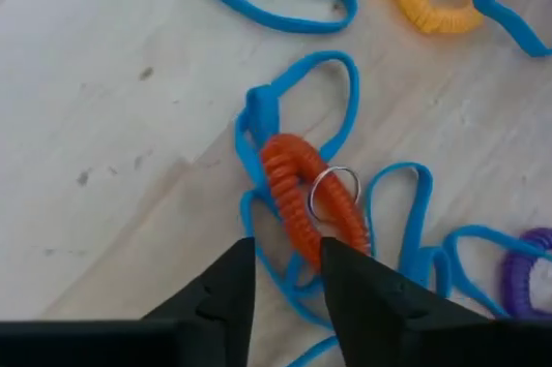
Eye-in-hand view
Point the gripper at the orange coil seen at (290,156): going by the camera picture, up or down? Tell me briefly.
Should be up.
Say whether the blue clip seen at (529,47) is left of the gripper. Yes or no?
No
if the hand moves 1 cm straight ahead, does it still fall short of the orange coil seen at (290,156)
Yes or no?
Yes
